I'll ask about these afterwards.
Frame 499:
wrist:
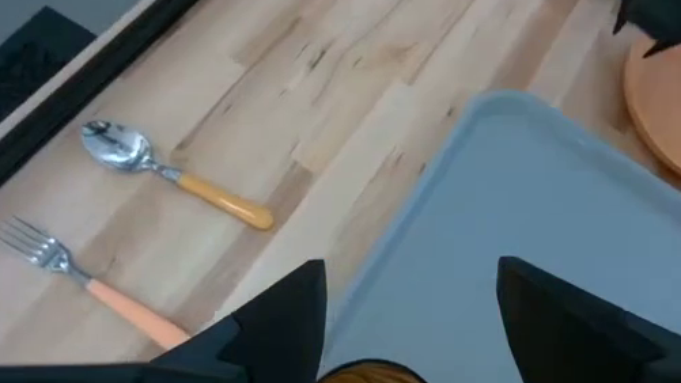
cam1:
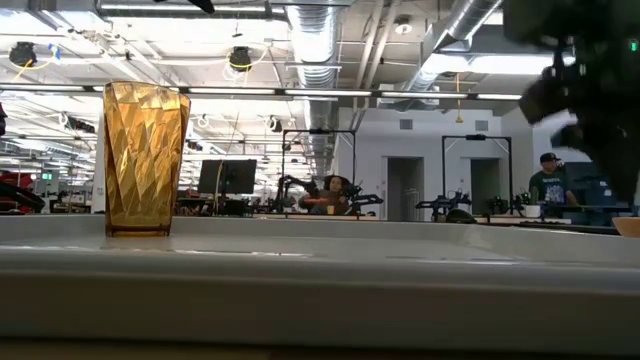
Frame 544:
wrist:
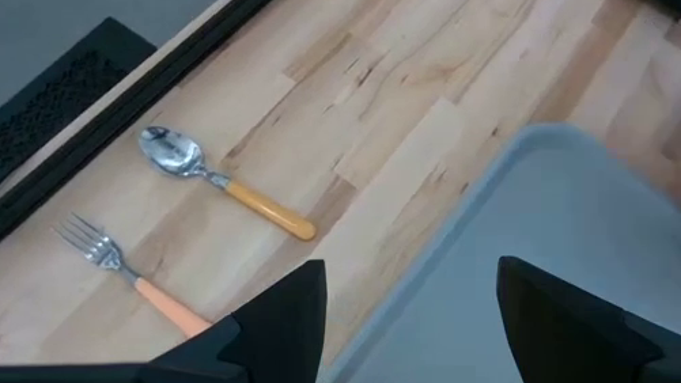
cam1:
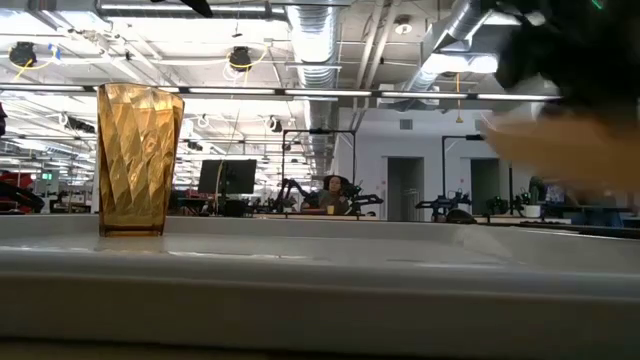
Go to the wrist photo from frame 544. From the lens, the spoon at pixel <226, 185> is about 44 cm away.
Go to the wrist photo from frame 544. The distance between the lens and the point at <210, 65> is 50 cm.
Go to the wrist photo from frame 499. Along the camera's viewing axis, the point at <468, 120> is 48 cm out.
